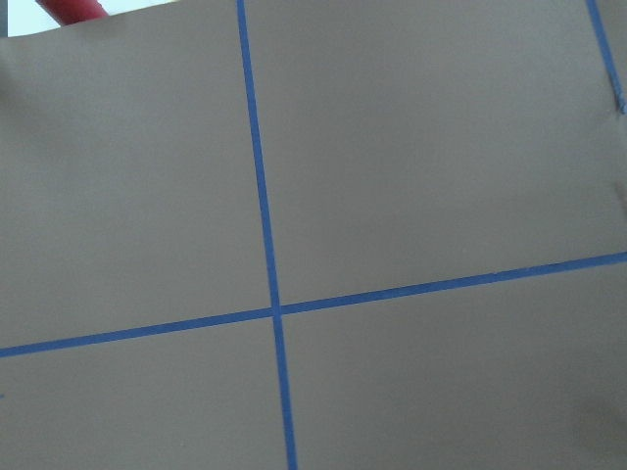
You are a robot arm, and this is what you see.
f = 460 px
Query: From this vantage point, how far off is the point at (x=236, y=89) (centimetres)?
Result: 54.1 centimetres
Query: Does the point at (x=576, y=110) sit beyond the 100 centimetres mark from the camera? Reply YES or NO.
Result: NO
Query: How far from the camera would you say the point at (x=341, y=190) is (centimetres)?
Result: 50.7 centimetres
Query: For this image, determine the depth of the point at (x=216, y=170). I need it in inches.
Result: 20.7 inches
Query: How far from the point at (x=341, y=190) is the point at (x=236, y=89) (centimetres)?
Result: 17.7 centimetres
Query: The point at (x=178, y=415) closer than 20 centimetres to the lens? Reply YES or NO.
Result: NO
